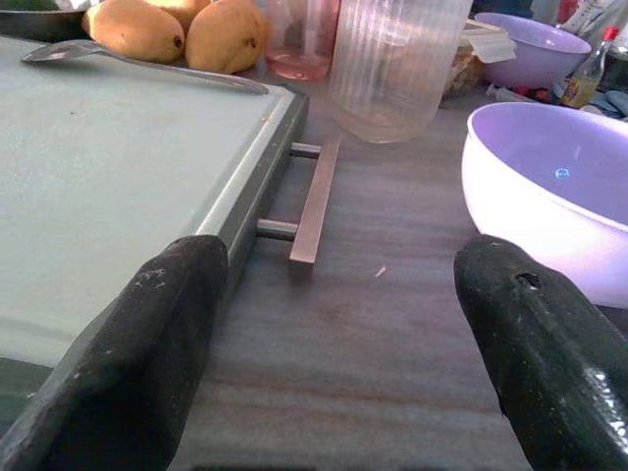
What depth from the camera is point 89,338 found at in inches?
2.39

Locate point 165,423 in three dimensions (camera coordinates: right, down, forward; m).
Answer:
(-0.024, 0.030, 0.064)

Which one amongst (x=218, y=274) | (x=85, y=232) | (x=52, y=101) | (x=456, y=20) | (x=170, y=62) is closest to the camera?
(x=218, y=274)

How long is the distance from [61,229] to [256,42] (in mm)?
304

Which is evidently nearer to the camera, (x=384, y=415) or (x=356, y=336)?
(x=384, y=415)

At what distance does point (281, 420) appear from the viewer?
4.98 inches

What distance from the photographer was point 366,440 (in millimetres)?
125

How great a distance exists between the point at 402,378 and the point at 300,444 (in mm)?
44

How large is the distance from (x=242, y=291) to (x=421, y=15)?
0.702 ft

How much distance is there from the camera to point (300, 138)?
294mm

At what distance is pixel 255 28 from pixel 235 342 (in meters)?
0.338

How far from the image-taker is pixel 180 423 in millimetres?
69

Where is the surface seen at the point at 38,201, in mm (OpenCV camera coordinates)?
(-114, -13, 163)

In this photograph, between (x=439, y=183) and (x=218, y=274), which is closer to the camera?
(x=218, y=274)

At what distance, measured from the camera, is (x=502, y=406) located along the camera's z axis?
0.248 feet

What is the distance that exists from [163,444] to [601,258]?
156mm

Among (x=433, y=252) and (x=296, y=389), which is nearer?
(x=296, y=389)

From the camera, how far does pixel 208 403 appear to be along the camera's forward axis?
127mm

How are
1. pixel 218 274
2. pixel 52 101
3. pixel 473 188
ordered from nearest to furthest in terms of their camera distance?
pixel 218 274 < pixel 473 188 < pixel 52 101

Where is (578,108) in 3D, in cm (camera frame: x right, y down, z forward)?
(28.9, -13.8, 43.9)

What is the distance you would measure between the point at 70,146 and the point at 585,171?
11.12 inches

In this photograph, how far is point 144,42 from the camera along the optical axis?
333mm

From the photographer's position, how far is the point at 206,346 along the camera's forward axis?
0.082m
